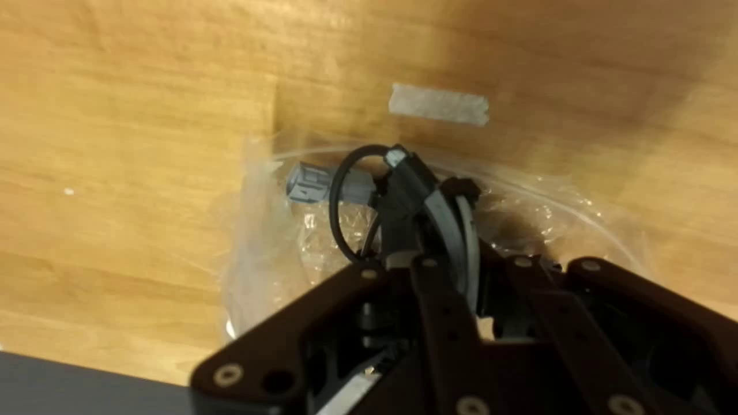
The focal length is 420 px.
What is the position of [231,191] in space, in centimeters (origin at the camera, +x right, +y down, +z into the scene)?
(-7.2, -0.9, 22.0)

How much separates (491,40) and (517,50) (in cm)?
1.0

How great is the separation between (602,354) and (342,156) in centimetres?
13.6

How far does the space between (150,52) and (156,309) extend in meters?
0.19

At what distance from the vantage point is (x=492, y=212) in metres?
0.20

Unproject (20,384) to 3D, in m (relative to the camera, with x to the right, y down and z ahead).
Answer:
(-0.331, 0.166, 0.401)

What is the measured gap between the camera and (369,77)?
0.17 meters

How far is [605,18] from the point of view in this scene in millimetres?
144

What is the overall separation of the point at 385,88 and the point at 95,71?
0.13 meters

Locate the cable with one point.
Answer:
[335,210]

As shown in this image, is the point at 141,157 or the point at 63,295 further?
the point at 63,295

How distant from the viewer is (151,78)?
0.18 meters

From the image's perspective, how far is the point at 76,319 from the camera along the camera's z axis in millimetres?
322

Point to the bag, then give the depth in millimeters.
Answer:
[259,259], 230 millimeters

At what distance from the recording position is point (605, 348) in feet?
0.27

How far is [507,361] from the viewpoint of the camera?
0.294ft

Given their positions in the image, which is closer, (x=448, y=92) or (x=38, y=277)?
(x=448, y=92)

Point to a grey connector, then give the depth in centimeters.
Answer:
(311, 184), 18.6 centimeters

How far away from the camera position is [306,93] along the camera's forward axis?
0.584ft
